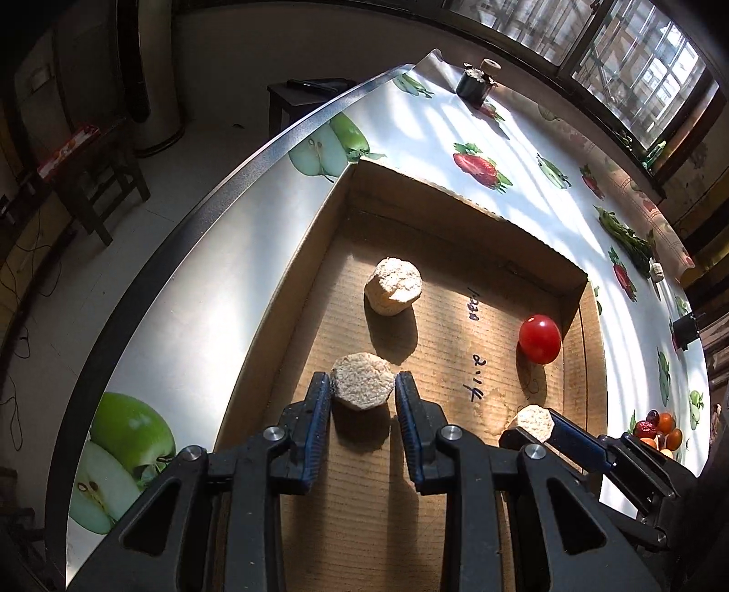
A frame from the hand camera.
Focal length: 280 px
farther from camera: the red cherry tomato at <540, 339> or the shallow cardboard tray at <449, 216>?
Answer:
The shallow cardboard tray
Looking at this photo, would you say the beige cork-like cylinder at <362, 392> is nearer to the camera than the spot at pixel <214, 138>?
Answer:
Yes
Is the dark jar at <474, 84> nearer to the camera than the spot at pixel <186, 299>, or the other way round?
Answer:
The spot at pixel <186, 299>
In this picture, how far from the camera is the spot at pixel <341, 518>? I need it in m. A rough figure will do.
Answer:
About 0.10 m
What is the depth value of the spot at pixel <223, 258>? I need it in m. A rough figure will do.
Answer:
About 0.13 m
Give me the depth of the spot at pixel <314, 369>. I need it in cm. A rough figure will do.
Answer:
About 13 cm
